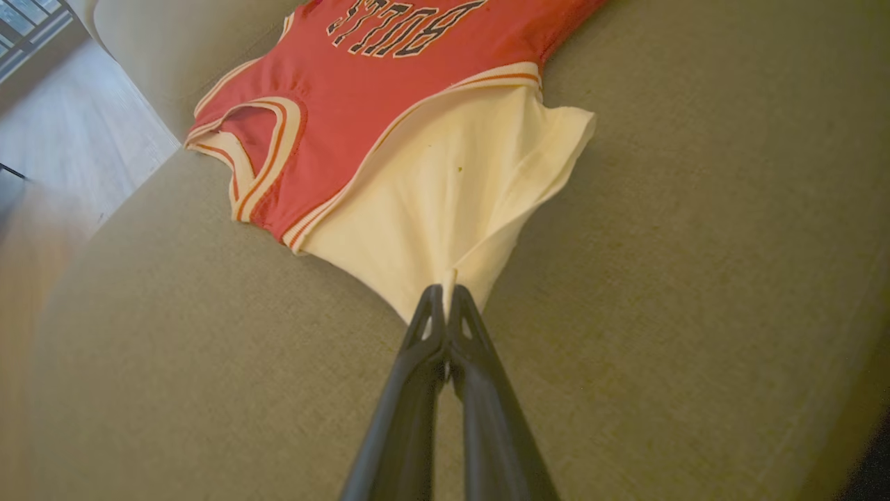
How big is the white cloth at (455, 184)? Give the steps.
True size ≈ 12.9 cm
Edge pixels: (379, 293), (524, 86)
Size in pixels = sqrt((524 - 379)^2 + (293 - 86)^2) = 253 px
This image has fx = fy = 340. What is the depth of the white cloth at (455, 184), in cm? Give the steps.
Depth = focal length * true size / size in pixels = 340 * 12.9 / 253 = 17.3 cm
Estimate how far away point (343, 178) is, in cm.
19.9
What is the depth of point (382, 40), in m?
0.252
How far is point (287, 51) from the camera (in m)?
0.293
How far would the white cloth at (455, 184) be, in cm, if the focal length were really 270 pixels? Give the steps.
Depth = focal length * true size / size in pixels = 270 * 12.9 / 253 = 13.8 cm
